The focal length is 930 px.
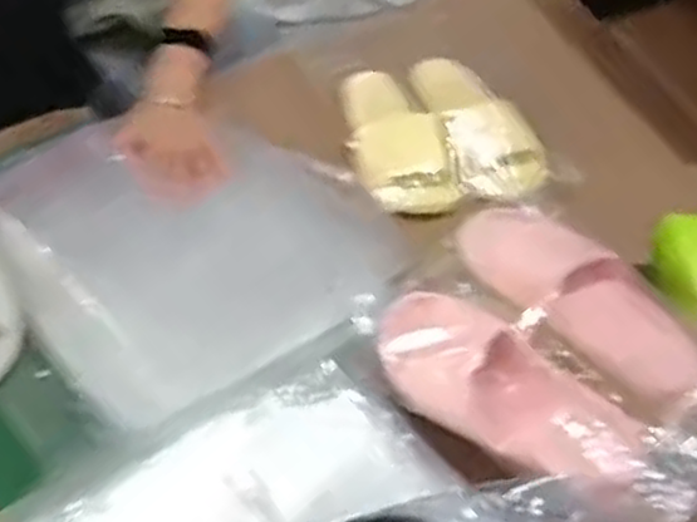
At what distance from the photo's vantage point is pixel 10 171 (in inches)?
41.90

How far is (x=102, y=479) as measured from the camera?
784 millimetres

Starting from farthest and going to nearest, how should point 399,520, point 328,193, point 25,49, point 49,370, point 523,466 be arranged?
point 25,49, point 328,193, point 49,370, point 523,466, point 399,520

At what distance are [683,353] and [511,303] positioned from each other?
0.166 m

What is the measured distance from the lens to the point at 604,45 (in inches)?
48.17

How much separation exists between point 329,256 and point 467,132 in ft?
0.684

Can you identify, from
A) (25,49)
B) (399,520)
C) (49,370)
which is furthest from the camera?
(25,49)

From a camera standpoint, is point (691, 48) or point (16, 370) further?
point (691, 48)

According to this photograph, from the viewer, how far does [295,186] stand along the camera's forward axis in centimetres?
102.4

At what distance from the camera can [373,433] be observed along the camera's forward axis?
78.8 centimetres

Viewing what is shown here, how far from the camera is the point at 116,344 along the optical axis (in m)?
0.872

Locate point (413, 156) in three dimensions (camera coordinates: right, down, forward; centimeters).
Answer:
(7.2, -11.5, 102.1)

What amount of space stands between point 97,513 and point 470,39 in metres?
0.868

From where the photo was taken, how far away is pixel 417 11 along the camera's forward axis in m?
1.331

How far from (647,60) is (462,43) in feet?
0.903

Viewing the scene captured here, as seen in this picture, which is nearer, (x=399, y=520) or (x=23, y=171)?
(x=399, y=520)

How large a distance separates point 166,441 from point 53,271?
0.223 metres

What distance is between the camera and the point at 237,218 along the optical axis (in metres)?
1.048

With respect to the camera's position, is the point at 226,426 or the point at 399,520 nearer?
the point at 399,520

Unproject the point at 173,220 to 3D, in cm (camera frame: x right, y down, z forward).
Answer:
(-19.8, -4.6, 105.9)

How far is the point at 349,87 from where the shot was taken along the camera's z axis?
44.43 inches

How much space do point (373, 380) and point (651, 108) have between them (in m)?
0.549

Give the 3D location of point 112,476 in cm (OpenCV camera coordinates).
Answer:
(-19.8, 18.1, 78.4)
